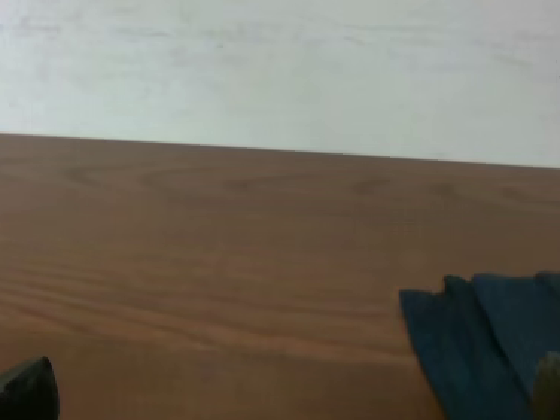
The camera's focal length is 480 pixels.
the depth at the spot at pixel (x=252, y=122), in meters? No need to be exact. ~0.61 meters.
What's the range from the camera to the spot at pixel (x=310, y=209), in meters? No need to be exact. ~0.49 meters.
How much distance lies between the spot at pixel (x=343, y=203) and the spot at pixel (x=310, y=209), point to point, in meters? No need to be exact. ~0.04 meters.
Which is farther away in this picture, the spot at pixel (x=413, y=258) or the spot at pixel (x=169, y=11)? The spot at pixel (x=169, y=11).
Pick the farther one: the spot at pixel (x=343, y=203) or the spot at pixel (x=200, y=340). The spot at pixel (x=343, y=203).
